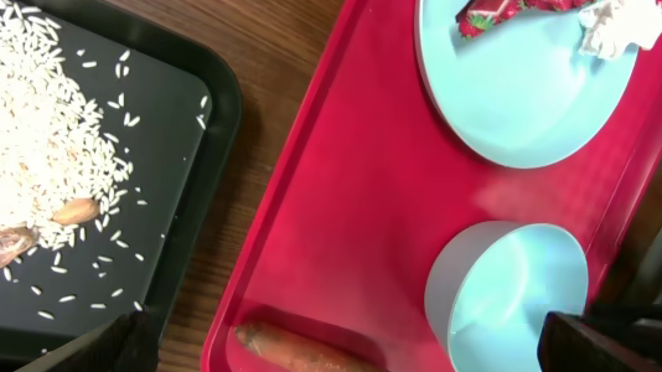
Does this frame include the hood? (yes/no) no
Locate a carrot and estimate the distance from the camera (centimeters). 321,363, 23.9 cm
